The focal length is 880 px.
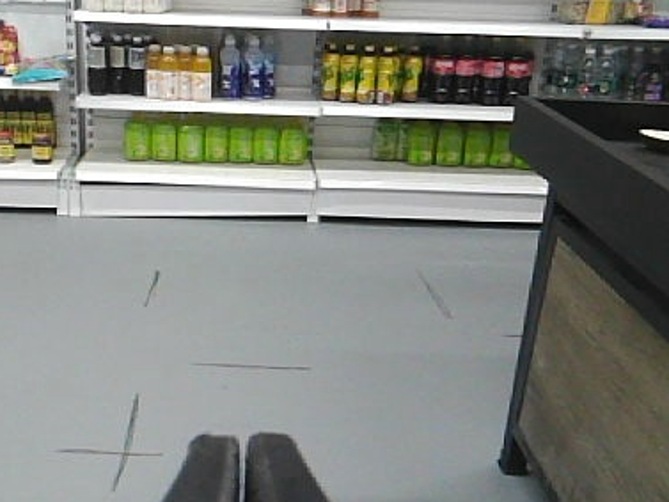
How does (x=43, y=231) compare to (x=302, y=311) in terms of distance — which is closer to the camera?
(x=302, y=311)

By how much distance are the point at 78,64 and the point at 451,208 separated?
1499mm

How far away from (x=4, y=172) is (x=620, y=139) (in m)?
2.202

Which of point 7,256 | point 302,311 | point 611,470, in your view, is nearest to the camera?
point 611,470

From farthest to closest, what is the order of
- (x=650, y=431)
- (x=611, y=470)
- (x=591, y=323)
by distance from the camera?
1. (x=591, y=323)
2. (x=611, y=470)
3. (x=650, y=431)

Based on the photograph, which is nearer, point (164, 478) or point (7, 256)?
point (164, 478)

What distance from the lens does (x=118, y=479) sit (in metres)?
1.654

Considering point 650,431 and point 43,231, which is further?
point 43,231

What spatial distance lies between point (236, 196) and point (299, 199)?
8.92 inches

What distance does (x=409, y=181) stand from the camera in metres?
3.278

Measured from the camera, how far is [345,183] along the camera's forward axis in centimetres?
321.0

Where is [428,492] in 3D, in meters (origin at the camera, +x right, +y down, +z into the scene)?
(0.180, 0.468, 1.715)

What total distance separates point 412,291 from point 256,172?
878 millimetres

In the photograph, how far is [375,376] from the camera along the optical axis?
2.143m

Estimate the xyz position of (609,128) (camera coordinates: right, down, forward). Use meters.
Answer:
(0.486, -0.217, 1.646)

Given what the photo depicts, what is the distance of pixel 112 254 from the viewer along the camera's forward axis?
9.150ft

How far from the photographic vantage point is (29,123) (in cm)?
324.6

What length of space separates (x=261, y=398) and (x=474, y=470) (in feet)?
1.637

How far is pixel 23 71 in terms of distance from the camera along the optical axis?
3049 mm

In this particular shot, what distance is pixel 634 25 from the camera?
10.950 ft

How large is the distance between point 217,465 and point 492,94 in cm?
333.3

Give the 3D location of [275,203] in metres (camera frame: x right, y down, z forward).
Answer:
(-0.215, -0.173, 3.201)

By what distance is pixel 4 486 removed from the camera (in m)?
1.601
